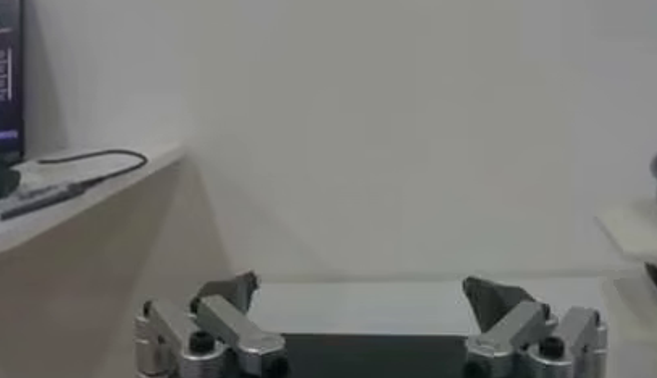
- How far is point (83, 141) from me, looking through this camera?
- 77.8 centimeters
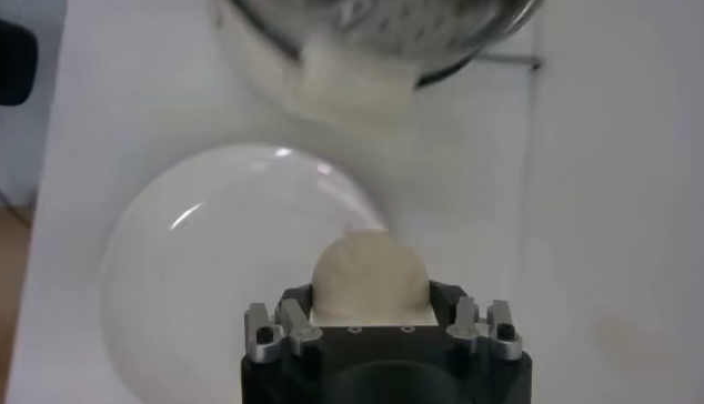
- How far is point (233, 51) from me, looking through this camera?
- 41.8 centimeters
